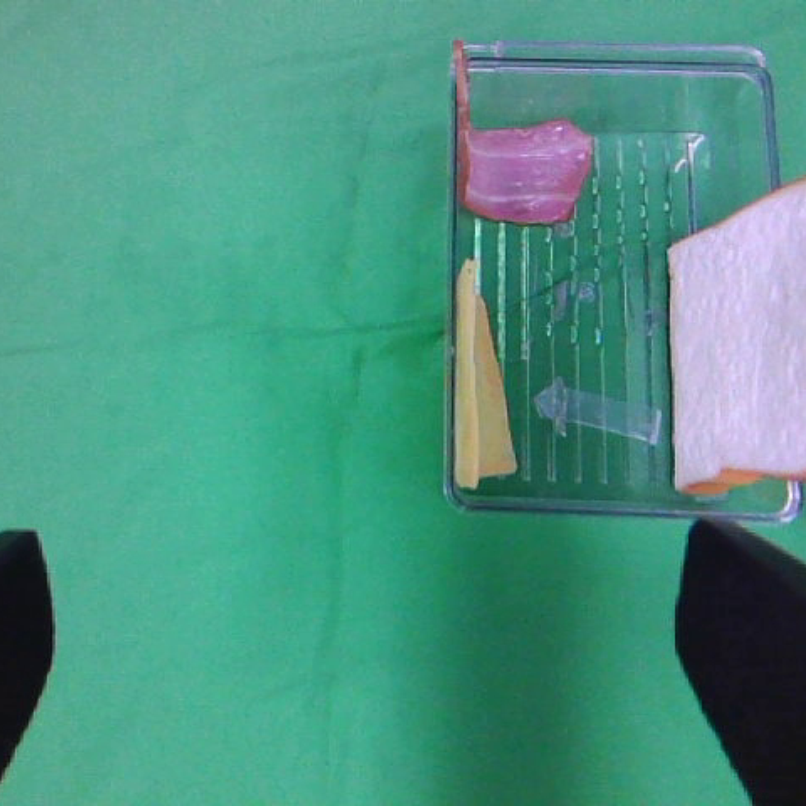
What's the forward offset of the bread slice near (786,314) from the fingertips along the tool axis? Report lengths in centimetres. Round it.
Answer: About 18 centimetres.
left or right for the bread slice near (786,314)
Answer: Right.
